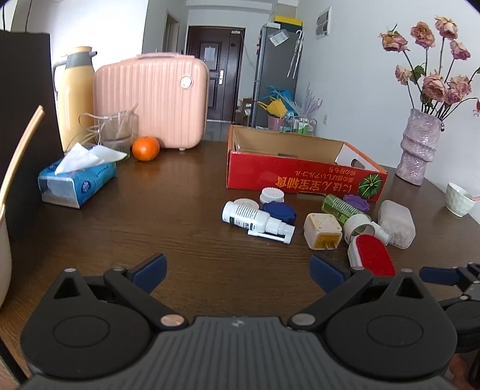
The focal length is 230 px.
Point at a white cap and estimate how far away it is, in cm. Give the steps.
Location: (270, 194)
Edges: (260, 195), (284, 194)
Apparent size = √((284 − 260)² + (195 − 194)²) = 24 px
True size ≈ 4.0 cm
Depth = focal length × true size / apparent size = 230 × 4.0 / 24 = 38.3 cm
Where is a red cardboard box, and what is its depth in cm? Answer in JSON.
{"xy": [292, 163], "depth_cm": 37.1}
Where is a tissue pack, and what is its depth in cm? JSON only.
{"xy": [70, 190], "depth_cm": 27.4}
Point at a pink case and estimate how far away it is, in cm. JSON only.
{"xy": [167, 85], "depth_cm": 45.4}
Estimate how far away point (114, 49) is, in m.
1.961
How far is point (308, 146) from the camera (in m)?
0.585
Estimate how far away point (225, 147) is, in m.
0.608
